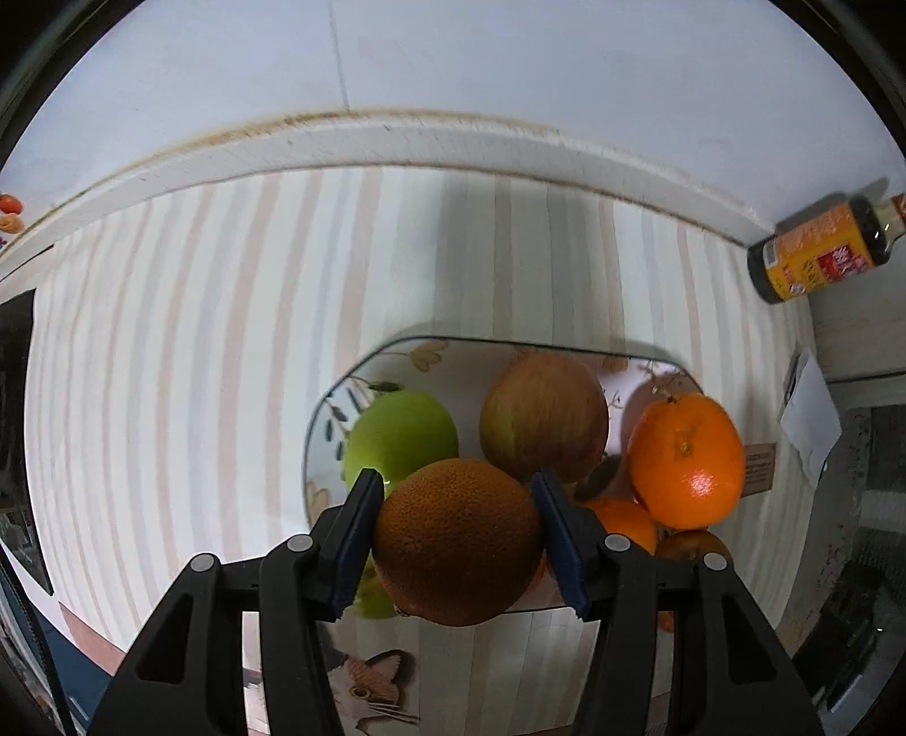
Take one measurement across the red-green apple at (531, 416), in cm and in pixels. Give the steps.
Physical size ≈ 6.1 cm
Edge pixels: (480, 414), (608, 419)
Size in the image = √((608 - 480)² + (419 - 414)²) = 128 px
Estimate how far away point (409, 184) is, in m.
0.218
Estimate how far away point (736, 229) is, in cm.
23.5
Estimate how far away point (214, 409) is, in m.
0.191
